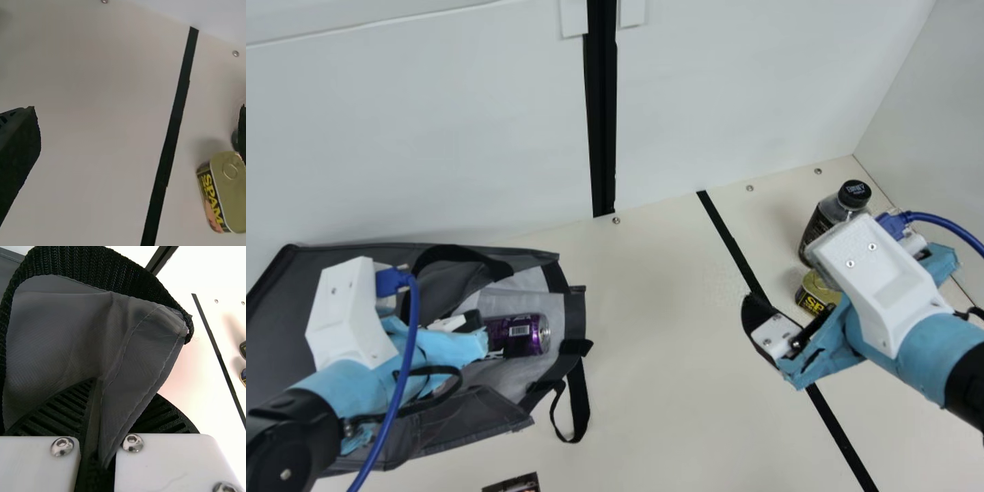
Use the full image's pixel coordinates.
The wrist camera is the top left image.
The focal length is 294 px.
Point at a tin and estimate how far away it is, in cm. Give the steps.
Pixel: (242, 188)
Edges: (219, 152), (238, 232)
Span in the image = √((238 − 219)² + (232 − 152)²) = 82 px
Actual span ≈ 10.0 cm
Distance from the camera = focal length × actual span ÷ span in the image = 294 × 10.0 ÷ 82 = 35.9 cm
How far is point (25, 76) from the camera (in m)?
0.403
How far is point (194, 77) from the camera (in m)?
0.493
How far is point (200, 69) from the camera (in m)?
0.506
